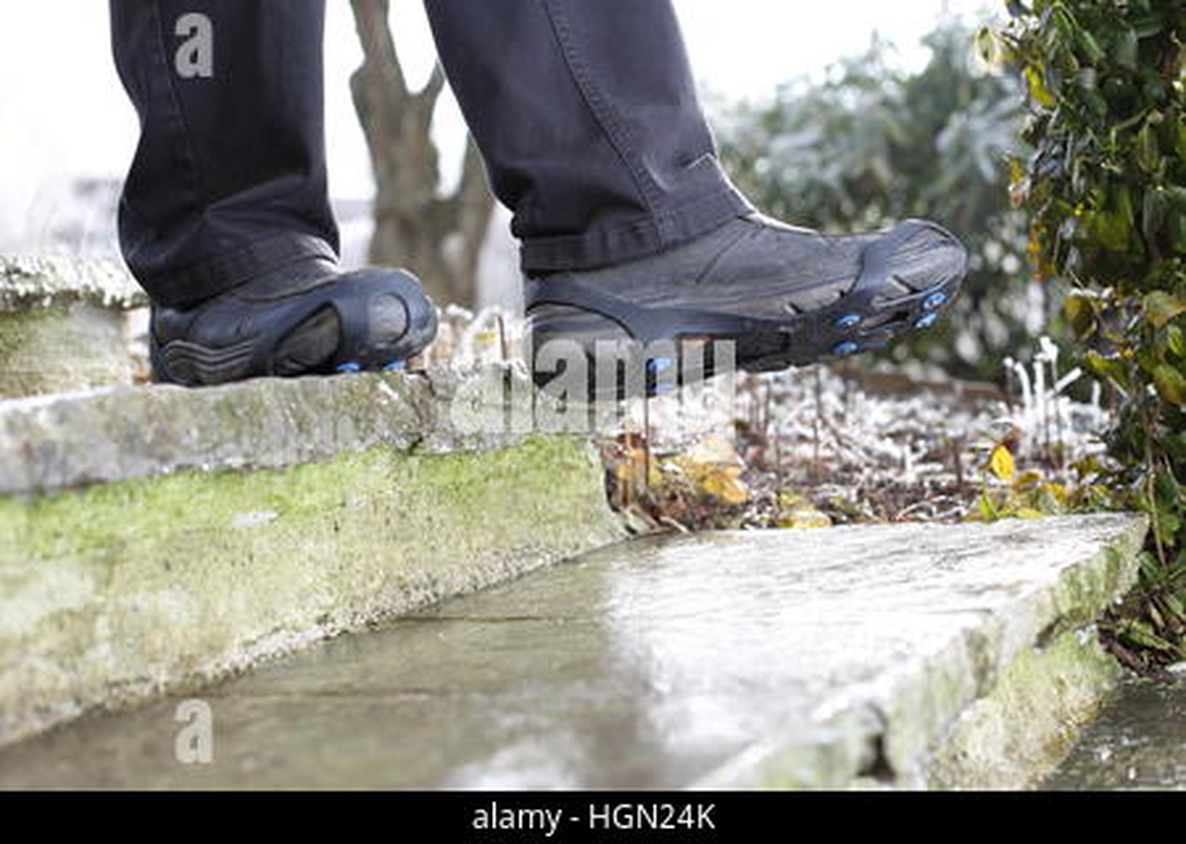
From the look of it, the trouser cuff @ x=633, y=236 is 1.48m from the camera.
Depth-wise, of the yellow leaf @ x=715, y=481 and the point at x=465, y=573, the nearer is the point at x=465, y=573.
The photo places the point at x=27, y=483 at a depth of 1.22m.
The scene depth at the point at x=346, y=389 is 1.46m.
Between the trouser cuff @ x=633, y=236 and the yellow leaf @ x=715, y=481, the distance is 0.45m.
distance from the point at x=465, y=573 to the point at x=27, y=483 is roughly 0.40m
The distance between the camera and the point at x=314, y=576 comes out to 1.41m.
